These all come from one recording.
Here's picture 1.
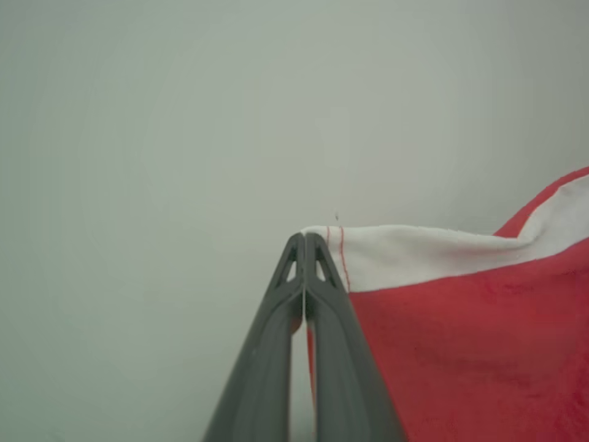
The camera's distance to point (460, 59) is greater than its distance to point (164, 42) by 0.169 metres.
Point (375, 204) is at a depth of 0.399 metres.
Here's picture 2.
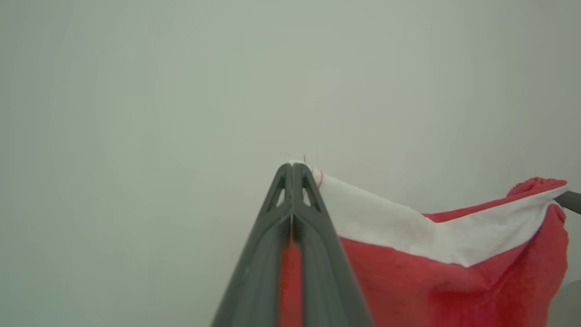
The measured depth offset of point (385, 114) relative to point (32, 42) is 0.179 metres.
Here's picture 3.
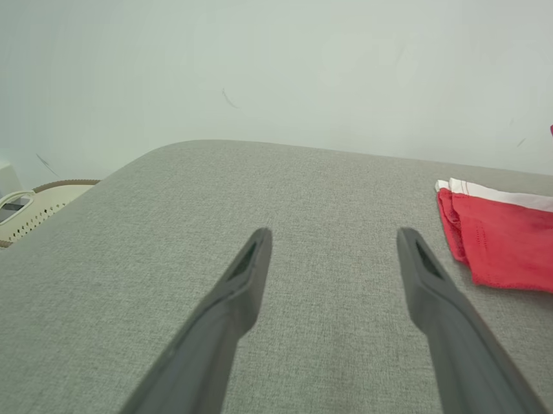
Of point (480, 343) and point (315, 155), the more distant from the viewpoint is point (315, 155).
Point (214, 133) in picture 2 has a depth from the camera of 0.293 metres.
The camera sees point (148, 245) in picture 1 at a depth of 0.327 metres.
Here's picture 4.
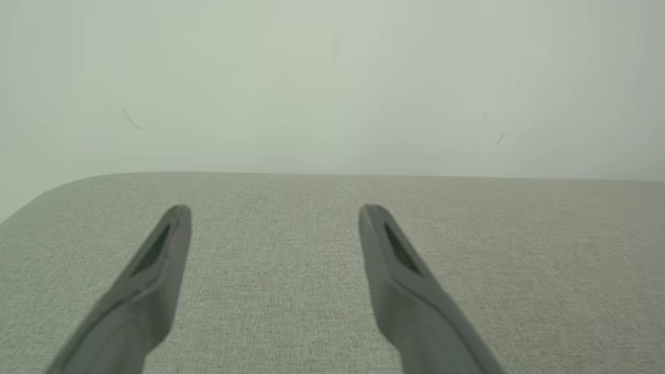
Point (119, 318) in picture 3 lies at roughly 0.215 metres from the camera.
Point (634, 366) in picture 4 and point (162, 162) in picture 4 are 0.595 metres apart.
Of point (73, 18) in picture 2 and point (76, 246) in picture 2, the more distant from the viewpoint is point (76, 246) in picture 2.
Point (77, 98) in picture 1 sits 0.278 metres from the camera.
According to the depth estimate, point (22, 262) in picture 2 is 0.250 metres from the camera.
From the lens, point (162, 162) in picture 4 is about 0.639 metres away.
